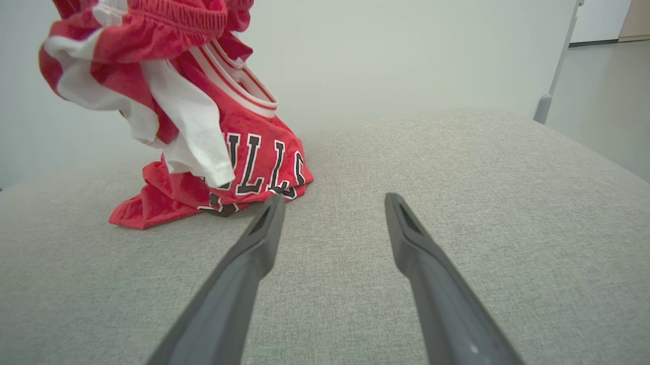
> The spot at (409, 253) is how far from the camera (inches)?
3
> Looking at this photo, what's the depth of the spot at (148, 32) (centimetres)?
15
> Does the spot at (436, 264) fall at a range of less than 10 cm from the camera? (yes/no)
Yes
